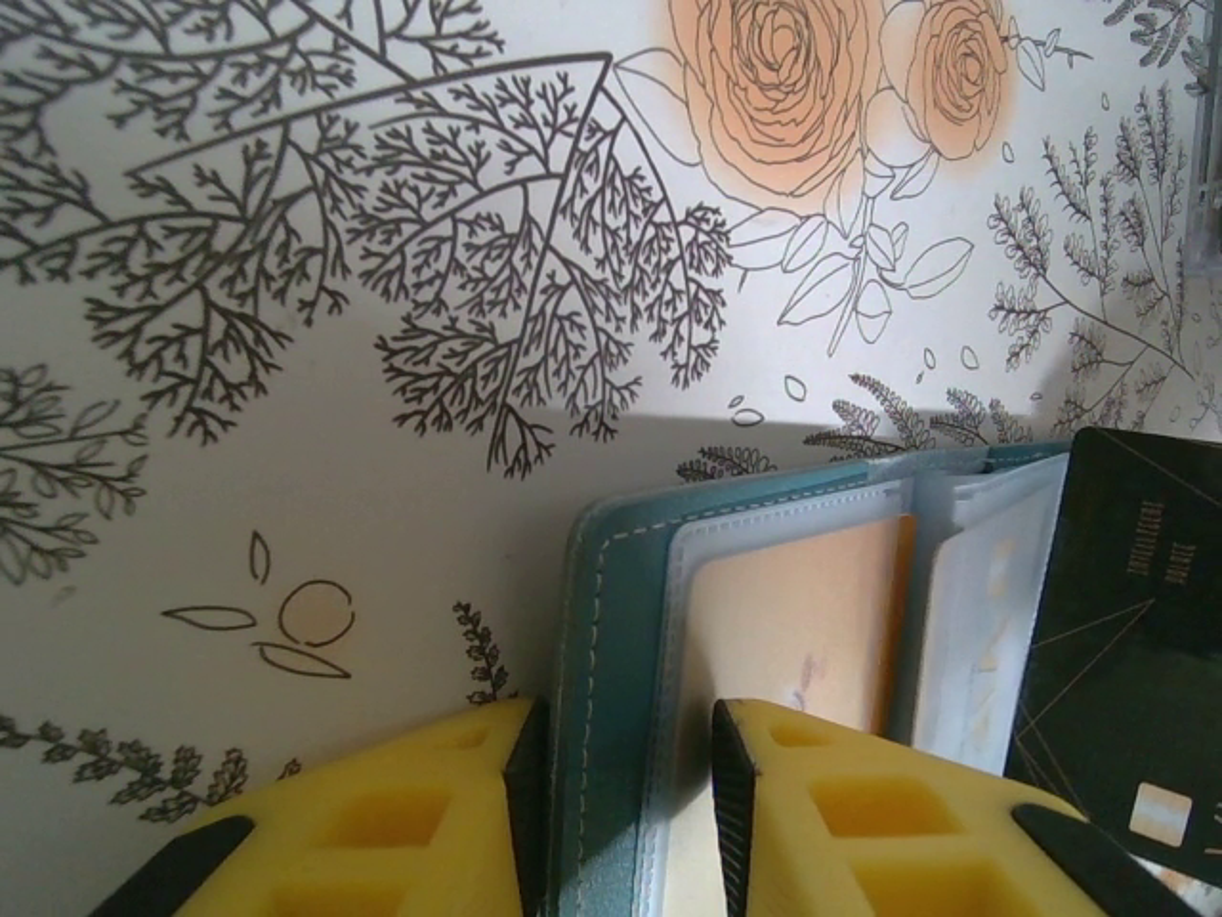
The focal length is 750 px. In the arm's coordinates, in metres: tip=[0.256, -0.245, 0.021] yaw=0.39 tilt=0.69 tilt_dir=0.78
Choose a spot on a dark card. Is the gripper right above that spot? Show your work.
Dark card: pixel (1127, 631)
Going straight down, the gripper lands at: (631, 732)
Offset right in the image ≈ 0.109 m
Offset up in the image ≈ -0.012 m, after correcting for the viewing angle (in raw pixels, the point is above the landing spot)
Image right, in the arm's axes = (cos(yaw), sin(yaw)) = (cos(0.39), sin(0.39)) = (0.925, 0.380)
Image up, in the arm's axes = (-sin(yaw), cos(yaw)) = (-0.380, 0.925)
Move = offset right · image right + offset up · image up = 0.109 · (0.925, 0.380) + (-0.012) · (-0.380, 0.925) = (0.105, 0.030) m
Goal = tip + move = (0.256, -0.245) + (0.105, 0.030) = (0.361, -0.215) m
Distance to move = √(0.105² + 0.030²) = 0.109 m
Lined up (within 0.02 m)? 0.109 ≥ 0.02, so no
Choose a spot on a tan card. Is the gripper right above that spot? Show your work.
Tan card: pixel (793, 631)
Going straight down, the gripper lands at: (631, 732)
Offset right in the image ≈ 0.026 m
Offset up in the image ≈ 0.008 m
Image right, in the arm's axes = (cos(yaw), sin(yaw)) = (cos(0.39), sin(0.39)) = (0.925, 0.380)
Image up, in the arm's axes = (-sin(yaw), cos(yaw)) = (-0.380, 0.925)
Move = offset right · image right + offset up · image up = 0.026 · (0.925, 0.380) + 0.008 · (-0.380, 0.925) = (0.021, 0.017) m
Goal = tip + move = (0.256, -0.245) + (0.021, 0.017) = (0.277, -0.228) m
Distance to move = √(0.021² + 0.017²) = 0.027 m
Lined up (within 0.02 m)? 0.027 ≥ 0.02, so no
